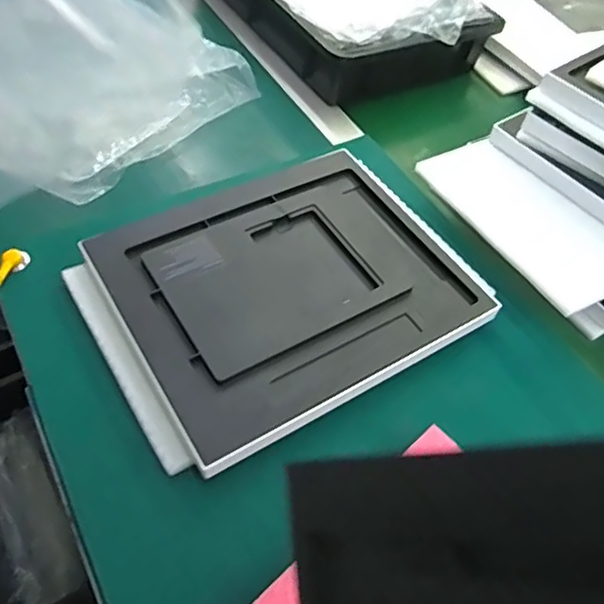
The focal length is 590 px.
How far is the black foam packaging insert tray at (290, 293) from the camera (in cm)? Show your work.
Edge pixels: (146, 381), (429, 226)
Real span ~ 29.7 cm
Span in the image = sqrt((429 - 146)**2 + (381 - 226)**2) = 323 px
Depth = focal length * real span / span in the image = 590 * 29.7 / 323 = 54.3 cm
